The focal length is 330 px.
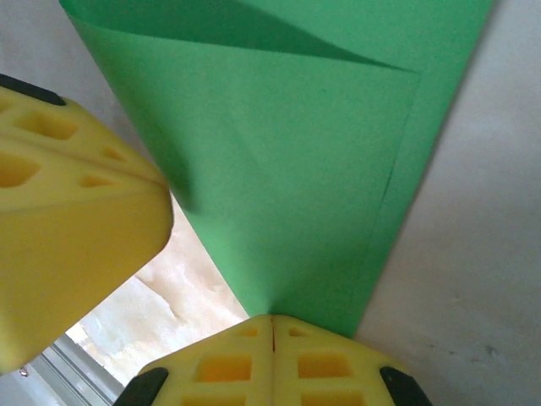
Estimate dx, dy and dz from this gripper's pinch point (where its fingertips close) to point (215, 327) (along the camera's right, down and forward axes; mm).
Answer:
(-19, 5, 17)

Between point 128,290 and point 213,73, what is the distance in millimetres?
100

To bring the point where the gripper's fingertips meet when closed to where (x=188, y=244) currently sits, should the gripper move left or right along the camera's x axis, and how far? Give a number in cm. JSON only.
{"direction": "left", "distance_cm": 2.7}

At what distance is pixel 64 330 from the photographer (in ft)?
0.204

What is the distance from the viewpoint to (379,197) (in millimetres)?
64

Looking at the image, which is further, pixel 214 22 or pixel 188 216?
pixel 188 216

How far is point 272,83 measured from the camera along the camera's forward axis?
0.068m

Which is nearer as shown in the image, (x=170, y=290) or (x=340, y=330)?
(x=340, y=330)

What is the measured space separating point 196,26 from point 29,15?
8.1 centimetres

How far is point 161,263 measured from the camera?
0.380 ft

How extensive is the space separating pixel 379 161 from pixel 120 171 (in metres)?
0.051

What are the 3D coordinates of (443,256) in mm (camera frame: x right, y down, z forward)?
(33, 9, 62)

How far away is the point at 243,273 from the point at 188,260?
0.023 meters

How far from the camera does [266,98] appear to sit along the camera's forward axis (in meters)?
0.069

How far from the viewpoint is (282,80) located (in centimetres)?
6.6

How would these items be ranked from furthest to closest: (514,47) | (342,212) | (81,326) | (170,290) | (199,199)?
(81,326) → (170,290) → (199,199) → (342,212) → (514,47)

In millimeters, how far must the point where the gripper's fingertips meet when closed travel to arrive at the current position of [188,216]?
41

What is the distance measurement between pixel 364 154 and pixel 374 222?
14mm

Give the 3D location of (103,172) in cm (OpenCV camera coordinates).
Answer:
(-3.2, -0.7, 6.4)

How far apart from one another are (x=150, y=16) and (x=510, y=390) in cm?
11.2

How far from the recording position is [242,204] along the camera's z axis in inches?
3.28

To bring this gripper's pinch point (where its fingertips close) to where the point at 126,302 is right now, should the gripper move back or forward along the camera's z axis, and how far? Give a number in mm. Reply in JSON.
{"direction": "forward", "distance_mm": 47}

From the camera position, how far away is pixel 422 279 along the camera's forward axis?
0.066m

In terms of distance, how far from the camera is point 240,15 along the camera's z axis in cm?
6.7

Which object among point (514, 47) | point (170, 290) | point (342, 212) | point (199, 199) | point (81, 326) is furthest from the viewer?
point (81, 326)

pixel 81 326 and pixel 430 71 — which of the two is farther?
pixel 81 326

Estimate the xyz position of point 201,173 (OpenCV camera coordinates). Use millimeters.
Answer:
(-18, -9, 86)
